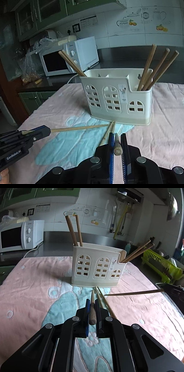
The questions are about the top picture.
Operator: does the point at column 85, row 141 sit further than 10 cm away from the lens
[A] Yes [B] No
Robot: [A]
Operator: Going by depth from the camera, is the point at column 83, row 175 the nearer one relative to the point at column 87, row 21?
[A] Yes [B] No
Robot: [A]
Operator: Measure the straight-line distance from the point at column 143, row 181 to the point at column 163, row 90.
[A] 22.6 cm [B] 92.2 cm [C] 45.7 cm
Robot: [C]
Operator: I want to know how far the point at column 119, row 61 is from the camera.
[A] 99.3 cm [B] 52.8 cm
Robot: [A]
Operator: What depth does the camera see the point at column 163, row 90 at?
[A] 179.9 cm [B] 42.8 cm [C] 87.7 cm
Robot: [B]
